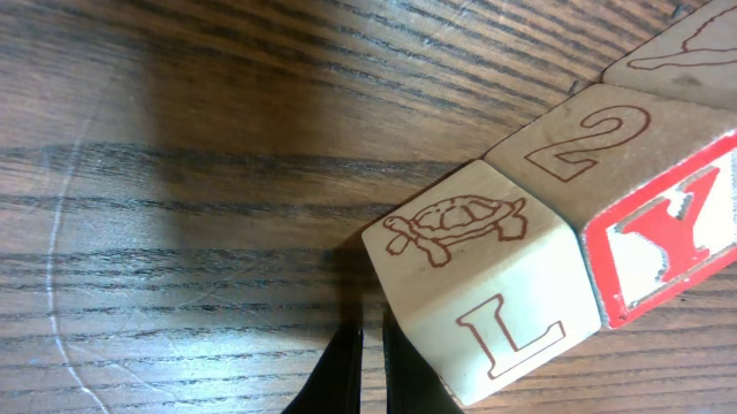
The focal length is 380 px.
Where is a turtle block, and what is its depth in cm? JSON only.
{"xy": [475, 251], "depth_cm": 6.4}
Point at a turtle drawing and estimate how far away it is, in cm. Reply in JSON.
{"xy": [462, 217], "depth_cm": 7.1}
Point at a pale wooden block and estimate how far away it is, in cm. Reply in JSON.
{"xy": [682, 67], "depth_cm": 7.1}
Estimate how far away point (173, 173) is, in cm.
6.7
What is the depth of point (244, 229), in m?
0.08
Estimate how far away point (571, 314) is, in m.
0.07
